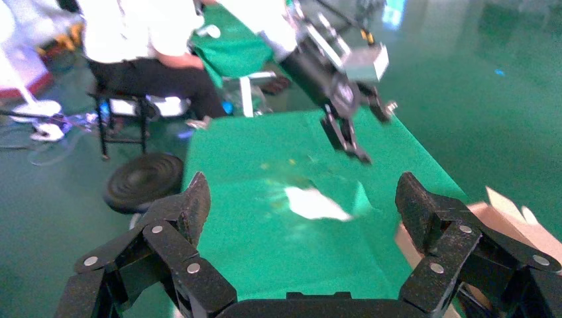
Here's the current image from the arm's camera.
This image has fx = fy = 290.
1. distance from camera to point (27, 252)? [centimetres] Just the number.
132.2
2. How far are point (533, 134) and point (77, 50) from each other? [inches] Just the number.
171.0
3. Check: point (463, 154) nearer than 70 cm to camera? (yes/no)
No.
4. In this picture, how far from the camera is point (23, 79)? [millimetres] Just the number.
2320
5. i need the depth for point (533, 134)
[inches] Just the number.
74.2
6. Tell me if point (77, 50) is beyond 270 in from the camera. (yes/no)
No.
